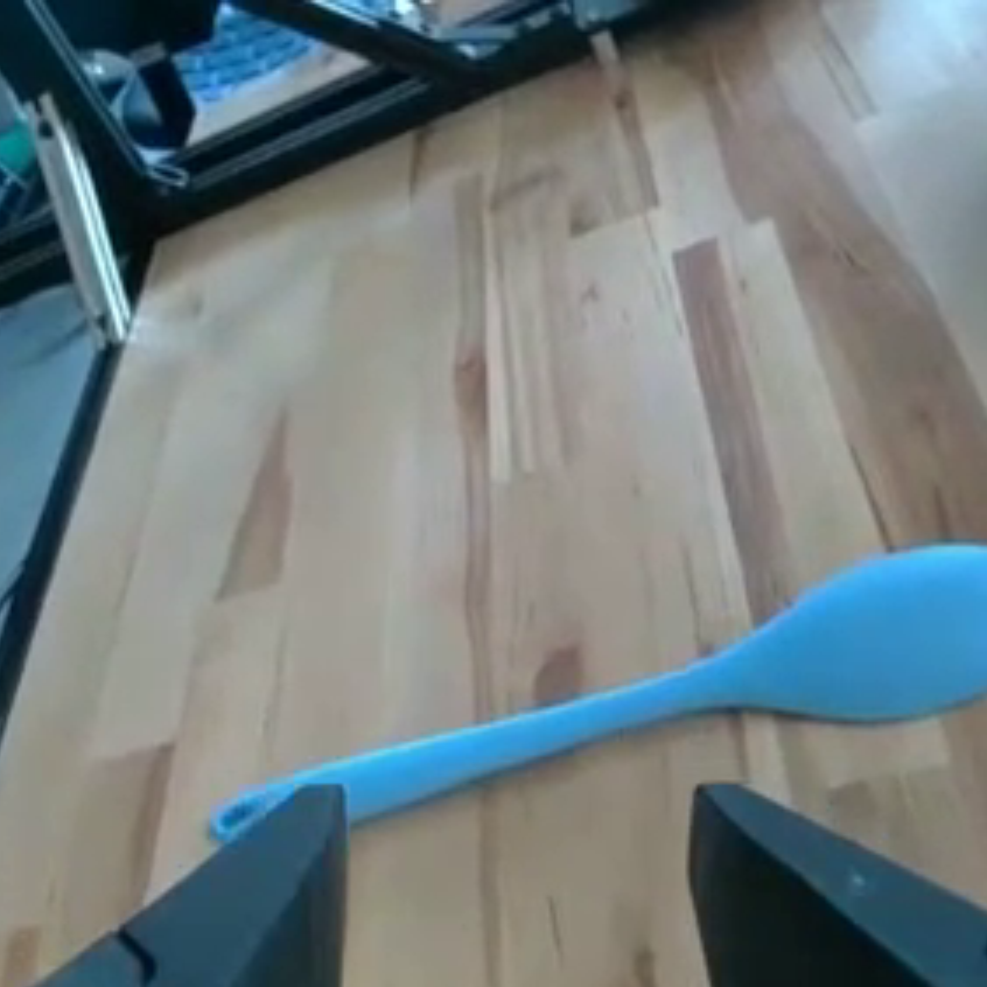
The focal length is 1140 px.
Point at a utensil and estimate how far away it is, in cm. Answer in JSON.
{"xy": [932, 624], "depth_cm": 32.6}
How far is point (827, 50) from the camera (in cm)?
54.8
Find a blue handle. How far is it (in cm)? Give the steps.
Pixel: (393, 775)
Endpoints: (210, 828), (721, 691)
Apparent size = sqrt((721 - 210)**2 + (828 - 691)**2) = 529 px
Real size ~ 17.8 cm
Distance = focal length * real size / apparent size = 1140 * 17.8 / 529 = 38.4 cm
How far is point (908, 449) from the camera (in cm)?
37.7
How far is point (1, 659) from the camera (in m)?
0.518
